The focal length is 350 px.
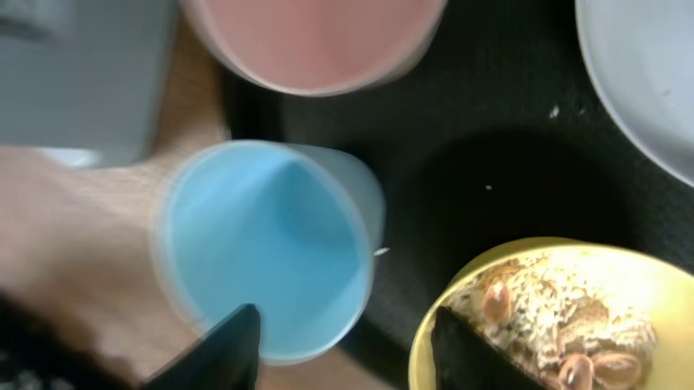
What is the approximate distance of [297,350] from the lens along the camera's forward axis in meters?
0.121

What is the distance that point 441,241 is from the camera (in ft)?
0.600

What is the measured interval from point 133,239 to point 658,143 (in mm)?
297

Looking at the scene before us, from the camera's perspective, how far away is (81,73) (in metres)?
0.168

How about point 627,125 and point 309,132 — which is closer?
point 627,125

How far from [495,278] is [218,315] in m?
0.118

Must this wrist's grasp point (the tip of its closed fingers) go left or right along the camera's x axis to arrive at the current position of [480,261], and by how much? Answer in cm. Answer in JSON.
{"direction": "right", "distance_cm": 6.1}

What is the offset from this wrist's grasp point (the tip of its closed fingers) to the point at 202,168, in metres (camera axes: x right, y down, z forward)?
(-0.047, -0.043, 0.023)

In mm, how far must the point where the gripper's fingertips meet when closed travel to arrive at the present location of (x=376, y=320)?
116

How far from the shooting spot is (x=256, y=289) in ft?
0.477

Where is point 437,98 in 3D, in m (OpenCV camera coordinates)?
(0.045, -0.046, 0.169)

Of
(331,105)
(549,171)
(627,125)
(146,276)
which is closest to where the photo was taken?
(627,125)

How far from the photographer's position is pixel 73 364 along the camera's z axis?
0.288m

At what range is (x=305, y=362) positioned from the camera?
0.739 ft

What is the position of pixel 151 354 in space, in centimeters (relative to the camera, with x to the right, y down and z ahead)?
(-14.6, 12.2, 26.5)

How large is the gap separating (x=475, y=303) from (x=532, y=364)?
3.9 centimetres

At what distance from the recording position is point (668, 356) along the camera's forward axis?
5.99 inches

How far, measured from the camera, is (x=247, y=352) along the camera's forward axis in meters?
0.083

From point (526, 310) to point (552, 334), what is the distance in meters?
0.016

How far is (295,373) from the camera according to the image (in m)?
0.230

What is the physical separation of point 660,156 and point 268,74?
14.9 cm

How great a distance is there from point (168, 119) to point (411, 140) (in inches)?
5.87

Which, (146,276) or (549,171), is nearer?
(549,171)

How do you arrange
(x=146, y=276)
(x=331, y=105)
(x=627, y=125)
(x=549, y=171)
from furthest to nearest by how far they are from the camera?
(x=146, y=276) → (x=331, y=105) → (x=549, y=171) → (x=627, y=125)

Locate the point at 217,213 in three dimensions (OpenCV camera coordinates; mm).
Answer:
(-50, 8, 138)

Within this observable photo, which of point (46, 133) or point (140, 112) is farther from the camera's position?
point (140, 112)

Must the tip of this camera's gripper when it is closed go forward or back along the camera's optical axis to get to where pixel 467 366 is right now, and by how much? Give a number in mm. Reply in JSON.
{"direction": "back", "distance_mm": 28}
